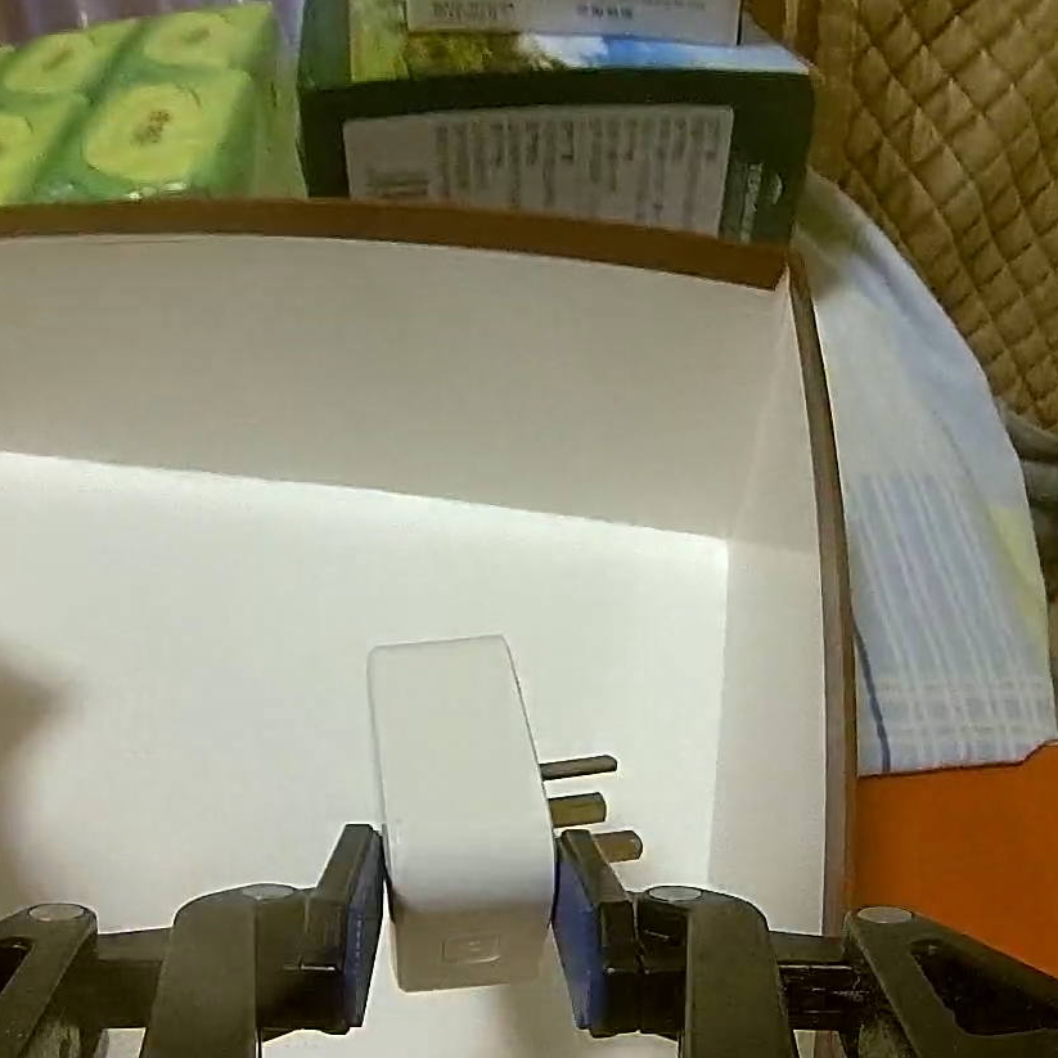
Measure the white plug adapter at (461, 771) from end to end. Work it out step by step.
Actual size ≈ 5.5 cm
Edges: (449, 640), (481, 987)
Size in the image = √((481 - 449)² + (987 - 640)²) = 348 px
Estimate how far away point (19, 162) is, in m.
0.34
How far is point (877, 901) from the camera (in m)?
0.25
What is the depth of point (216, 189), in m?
0.32
